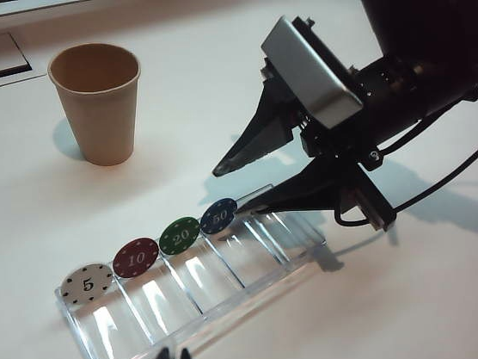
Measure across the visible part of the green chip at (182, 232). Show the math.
Actual size ≈ 3.7 cm
Opposite edges: (163, 252), (195, 219)
Size in the image = sqrt((195 - 163)^2 + (252 - 219)^2) = 46 px
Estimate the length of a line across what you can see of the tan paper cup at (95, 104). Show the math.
Actual size ≈ 6.7 cm
Opposite edges: (67, 117), (137, 87)
Size in the image = sqrt((137 - 67)^2 + (117 - 87)^2) = 76 px
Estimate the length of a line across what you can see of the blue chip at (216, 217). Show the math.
Actual size ≈ 3.8 cm
Opposite edges: (203, 232), (234, 200)
Size in the image = sqrt((234 - 203)^2 + (232 - 200)^2) = 45 px
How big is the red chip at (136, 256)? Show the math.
Actual size ≈ 3.7 cm
Opposite edges: (118, 275), (153, 240)
Size in the image = sqrt((153 - 118)^2 + (275 - 240)^2) = 49 px
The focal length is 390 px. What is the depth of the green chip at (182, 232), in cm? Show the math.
Distance from the camera = focal length * actual size / size in the image = 390 * 3.7 / 46 = 31.4 cm
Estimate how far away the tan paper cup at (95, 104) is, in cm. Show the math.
Distance from the camera = focal length * actual size / size in the image = 390 * 6.7 / 76 = 34.4 cm
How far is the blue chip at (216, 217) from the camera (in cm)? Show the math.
Distance from the camera = focal length * actual size / size in the image = 390 * 3.8 / 45 = 32.9 cm
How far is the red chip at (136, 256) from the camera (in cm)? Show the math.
Distance from the camera = focal length * actual size / size in the image = 390 * 3.7 / 49 = 29.4 cm
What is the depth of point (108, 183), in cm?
37.3
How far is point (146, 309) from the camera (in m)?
0.30
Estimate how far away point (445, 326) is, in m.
0.32
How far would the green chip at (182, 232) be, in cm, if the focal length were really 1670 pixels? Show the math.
Distance from the camera = focal length * actual size / size in the image = 1670 * 3.7 / 46 = 134.3 cm
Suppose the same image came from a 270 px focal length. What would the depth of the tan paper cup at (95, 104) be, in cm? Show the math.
Distance from the camera = focal length * actual size / size in the image = 270 * 6.7 / 76 = 23.8 cm
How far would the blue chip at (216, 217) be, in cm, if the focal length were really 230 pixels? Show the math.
Distance from the camera = focal length * actual size / size in the image = 230 * 3.8 / 45 = 19.4 cm
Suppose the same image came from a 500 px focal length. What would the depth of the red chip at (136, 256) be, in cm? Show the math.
Distance from the camera = focal length * actual size / size in the image = 500 * 3.7 / 49 = 37.8 cm
